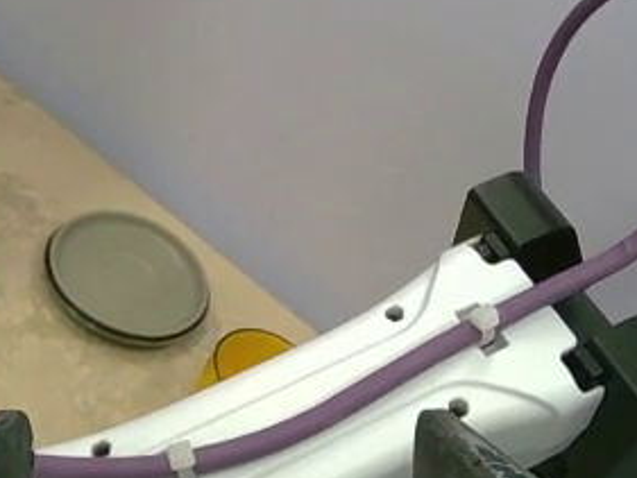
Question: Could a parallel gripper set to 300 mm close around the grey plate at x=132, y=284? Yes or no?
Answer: yes

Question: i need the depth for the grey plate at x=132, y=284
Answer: 0.777 m

